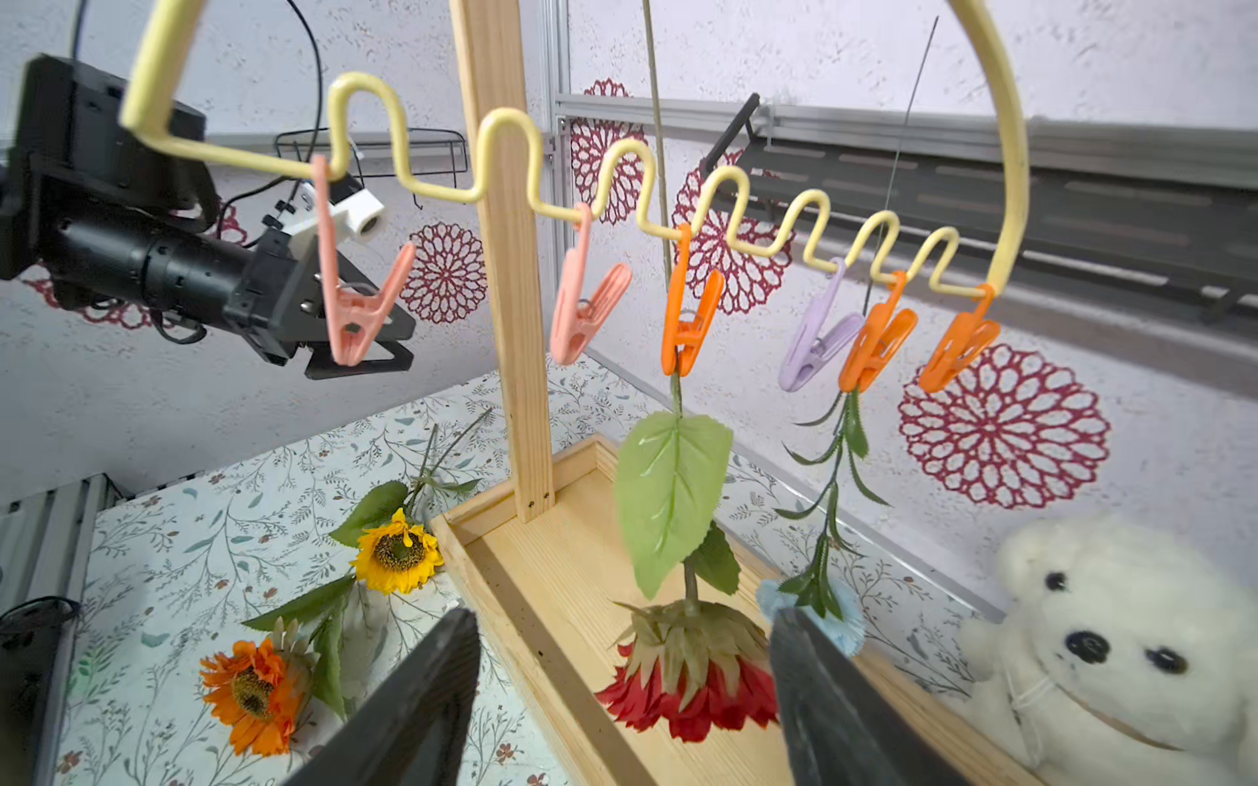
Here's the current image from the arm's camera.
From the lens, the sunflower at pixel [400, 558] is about 47 centimeters away.
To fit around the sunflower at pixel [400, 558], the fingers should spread 8 centimeters.
